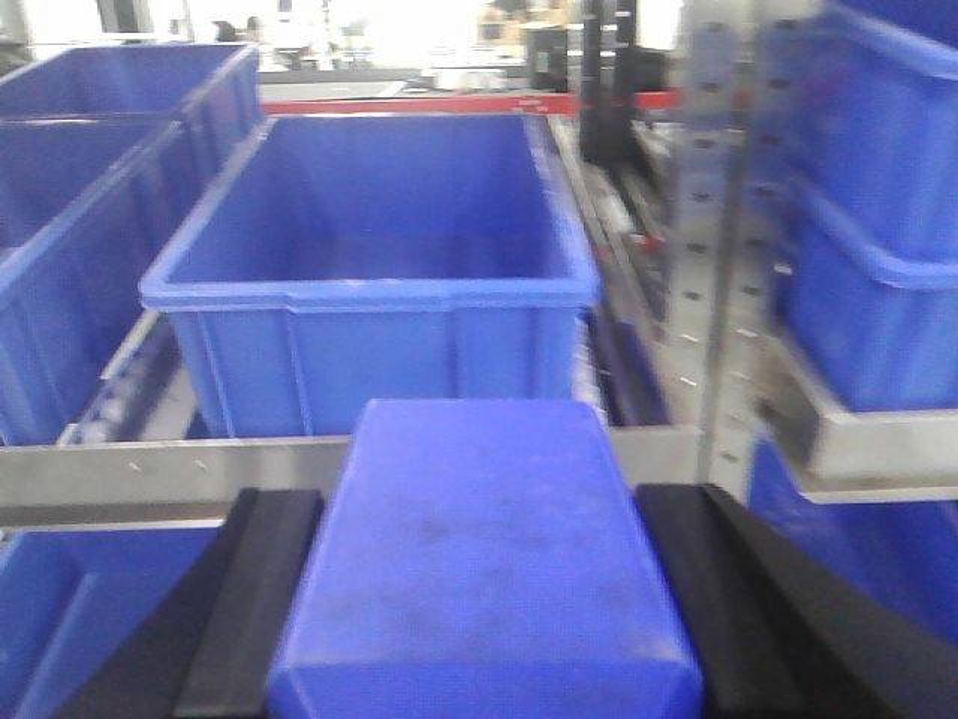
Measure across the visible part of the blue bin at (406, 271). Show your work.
Real span ≈ 36.8 cm
Edges: (144, 281), (591, 265)
Apparent span = √((591 − 144)² + (281 − 265)²) = 447 px
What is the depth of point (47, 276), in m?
0.69
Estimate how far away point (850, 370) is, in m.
0.68
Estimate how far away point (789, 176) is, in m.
0.67
